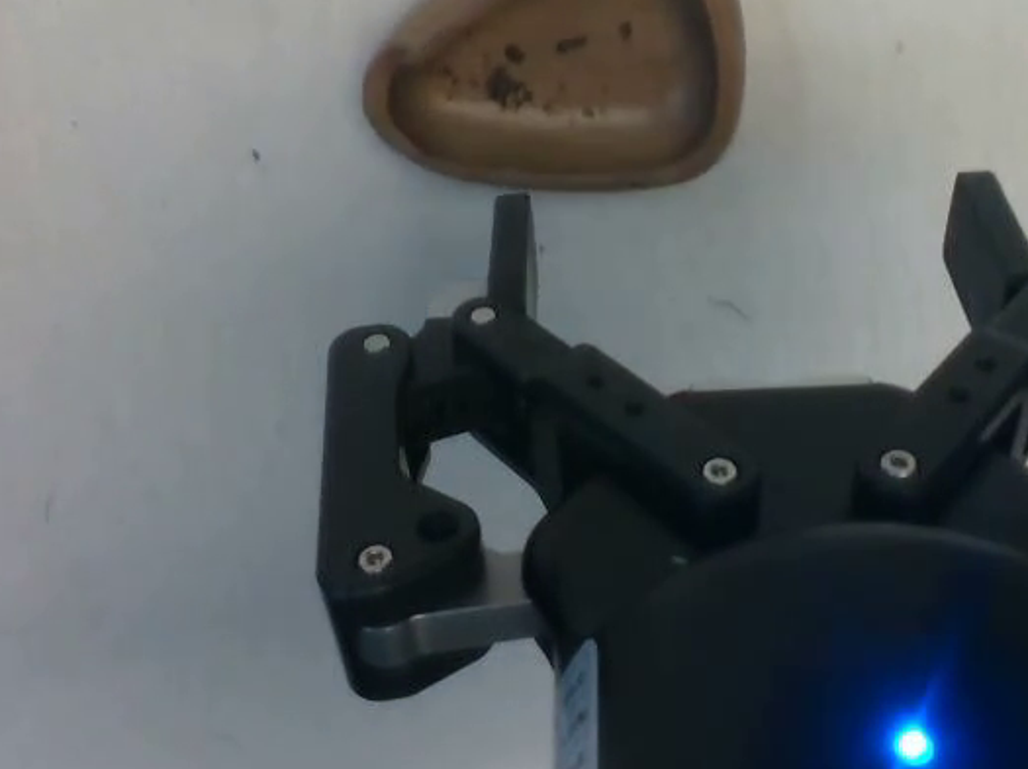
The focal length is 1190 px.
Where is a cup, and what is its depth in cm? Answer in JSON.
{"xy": [564, 65], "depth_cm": 30.6}
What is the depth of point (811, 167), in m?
0.34
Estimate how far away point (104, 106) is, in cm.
31.2
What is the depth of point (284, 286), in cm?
35.1
